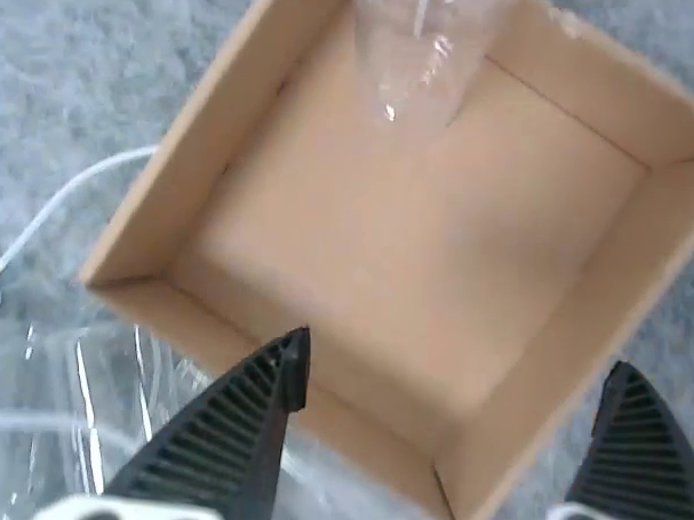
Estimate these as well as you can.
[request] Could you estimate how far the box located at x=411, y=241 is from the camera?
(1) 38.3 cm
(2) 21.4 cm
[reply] 2
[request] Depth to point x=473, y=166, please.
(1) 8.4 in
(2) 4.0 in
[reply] 1
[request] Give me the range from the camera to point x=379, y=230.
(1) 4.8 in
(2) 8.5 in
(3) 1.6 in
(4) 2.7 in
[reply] 2
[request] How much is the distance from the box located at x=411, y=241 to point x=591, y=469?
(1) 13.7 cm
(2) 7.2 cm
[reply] 1
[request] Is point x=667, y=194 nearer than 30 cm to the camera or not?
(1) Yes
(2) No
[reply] 1
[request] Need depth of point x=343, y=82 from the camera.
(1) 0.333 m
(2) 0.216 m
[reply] 2
